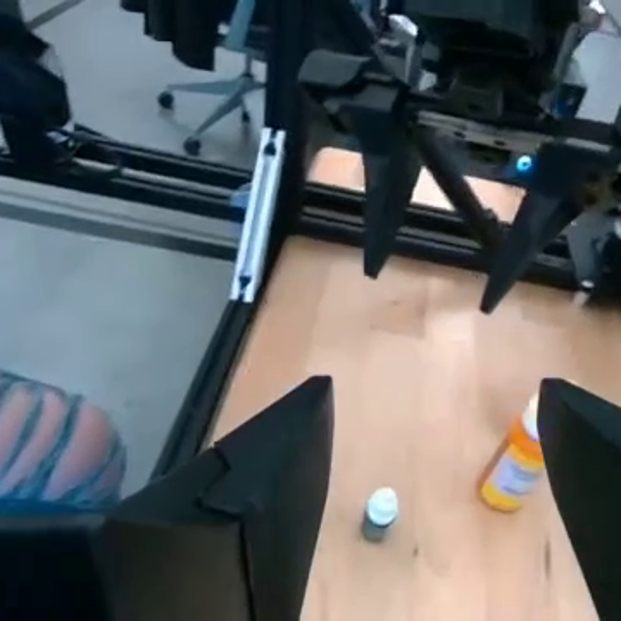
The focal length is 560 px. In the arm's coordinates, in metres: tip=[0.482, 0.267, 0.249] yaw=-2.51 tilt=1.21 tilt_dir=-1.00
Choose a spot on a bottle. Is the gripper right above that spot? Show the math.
Bottle: at (518, 464)
Where the gripper would land: below the image
Offset right in the image ≈ 0.102 m
Offset up in the image ≈ 0.125 m
Image right, in the arm's axes = (cos(yaw), sin(yaw)) = (cos(-2.51), sin(-2.51)) = (-0.807, -0.590)
Image up, in the arm's axes = (-sin(yaw), cos(yaw)) = (0.590, -0.807)
Move = offset right × image right + offset up × image up = 0.102 × (-0.807, -0.590) + 0.125 × (0.590, -0.807) = (-0.009, -0.161) m
New position = tip + move = (0.482, 0.267) + (-0.009, -0.161) = (0.473, 0.106) m
Distance to move = √((-0.009)² + (-0.161)²) = 0.161 m
Lined up (within 0.02 m)? 0.161 ≥ 0.02, so no
